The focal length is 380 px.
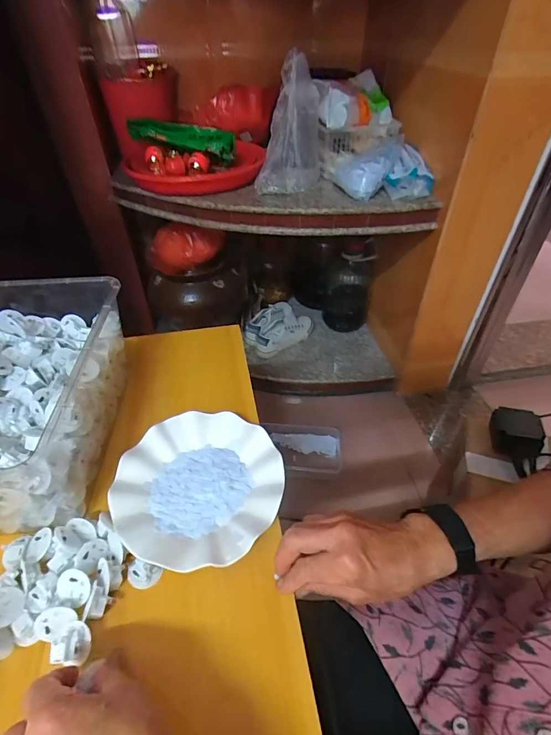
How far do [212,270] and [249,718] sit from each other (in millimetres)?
1064

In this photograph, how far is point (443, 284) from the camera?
973 millimetres

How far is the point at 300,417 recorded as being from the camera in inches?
48.25

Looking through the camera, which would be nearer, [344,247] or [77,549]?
[77,549]

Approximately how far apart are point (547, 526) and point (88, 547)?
430mm

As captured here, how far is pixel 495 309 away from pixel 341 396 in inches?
19.69

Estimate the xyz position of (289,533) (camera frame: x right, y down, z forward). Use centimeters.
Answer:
(1.3, 14.9, 34.1)

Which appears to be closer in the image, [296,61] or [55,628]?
[55,628]

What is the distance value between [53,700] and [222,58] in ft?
4.70

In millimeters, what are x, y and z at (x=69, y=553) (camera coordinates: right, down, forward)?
(-196, 177, 362)

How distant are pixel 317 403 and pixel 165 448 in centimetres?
80.9

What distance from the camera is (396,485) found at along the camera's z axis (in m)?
0.99

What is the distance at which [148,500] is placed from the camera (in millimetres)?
415

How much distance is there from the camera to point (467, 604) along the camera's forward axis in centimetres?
38.8

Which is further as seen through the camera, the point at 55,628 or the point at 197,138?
the point at 197,138

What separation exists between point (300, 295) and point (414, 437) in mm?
662

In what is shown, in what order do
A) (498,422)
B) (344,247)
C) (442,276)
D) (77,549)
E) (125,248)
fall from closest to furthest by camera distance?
1. (77,549)
2. (498,422)
3. (442,276)
4. (125,248)
5. (344,247)

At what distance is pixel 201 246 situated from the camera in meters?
1.06

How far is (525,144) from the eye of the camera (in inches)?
28.59

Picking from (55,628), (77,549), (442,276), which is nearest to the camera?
(55,628)

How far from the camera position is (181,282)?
3.661 ft

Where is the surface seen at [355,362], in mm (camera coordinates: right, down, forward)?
(258, -15, 1217)

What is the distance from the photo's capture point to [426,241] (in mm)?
912
